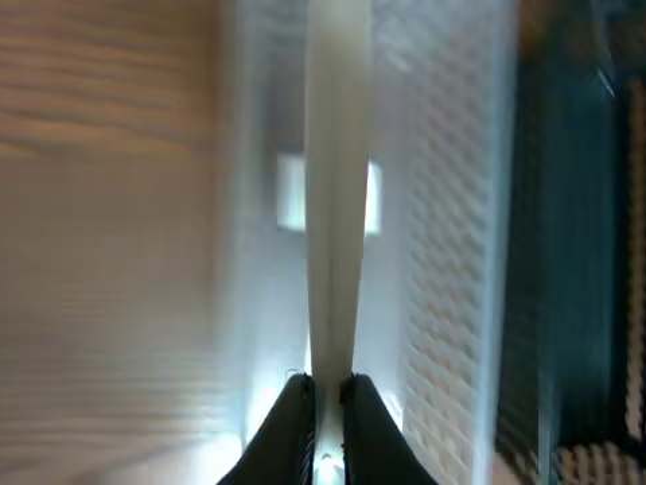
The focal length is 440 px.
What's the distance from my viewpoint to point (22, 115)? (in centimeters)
25.1 cm.
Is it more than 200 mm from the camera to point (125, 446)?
Yes.
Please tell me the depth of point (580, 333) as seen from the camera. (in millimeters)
303 mm.
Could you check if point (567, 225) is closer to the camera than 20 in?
Yes.
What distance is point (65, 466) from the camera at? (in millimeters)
262 mm.
